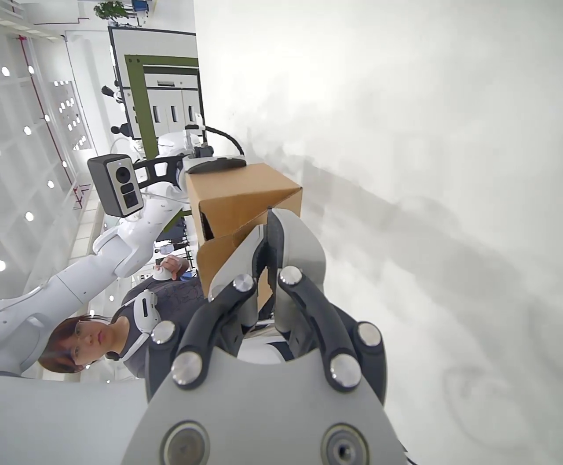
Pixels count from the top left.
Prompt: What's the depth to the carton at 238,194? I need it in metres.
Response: 0.154

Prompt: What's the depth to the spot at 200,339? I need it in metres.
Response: 0.062

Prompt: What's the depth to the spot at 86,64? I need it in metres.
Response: 4.719

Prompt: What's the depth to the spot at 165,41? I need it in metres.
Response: 1.303

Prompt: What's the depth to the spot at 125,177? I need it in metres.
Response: 0.229

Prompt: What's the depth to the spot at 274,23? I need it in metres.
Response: 0.220

